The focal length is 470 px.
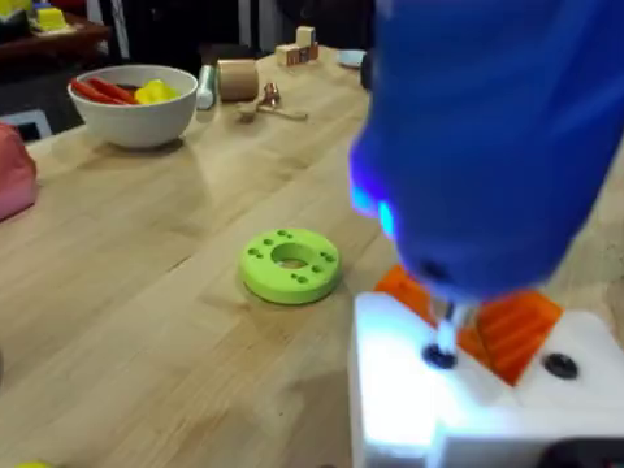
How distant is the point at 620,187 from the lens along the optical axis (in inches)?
23.56

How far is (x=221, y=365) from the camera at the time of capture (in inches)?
13.75

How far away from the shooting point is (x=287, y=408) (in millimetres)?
322

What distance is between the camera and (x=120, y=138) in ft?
1.918

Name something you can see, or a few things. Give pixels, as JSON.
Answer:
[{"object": "screw", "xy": [442, 356]}]

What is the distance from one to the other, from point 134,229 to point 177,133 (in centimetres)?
18.1

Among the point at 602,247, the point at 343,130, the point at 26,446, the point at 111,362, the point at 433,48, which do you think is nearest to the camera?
the point at 433,48

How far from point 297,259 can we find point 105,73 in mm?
408

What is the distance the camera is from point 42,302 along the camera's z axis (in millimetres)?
395

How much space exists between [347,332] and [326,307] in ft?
0.106

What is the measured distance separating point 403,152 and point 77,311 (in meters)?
0.376

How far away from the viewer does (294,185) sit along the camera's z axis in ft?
1.851

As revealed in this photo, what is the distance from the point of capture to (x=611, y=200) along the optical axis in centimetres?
57.2

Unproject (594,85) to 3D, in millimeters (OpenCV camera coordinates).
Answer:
(42, -22, 68)

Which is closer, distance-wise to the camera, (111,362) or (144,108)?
(111,362)

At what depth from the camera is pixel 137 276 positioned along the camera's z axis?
424 mm

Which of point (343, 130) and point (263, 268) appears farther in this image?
point (343, 130)

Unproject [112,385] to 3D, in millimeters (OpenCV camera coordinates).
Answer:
(-138, 105, 333)
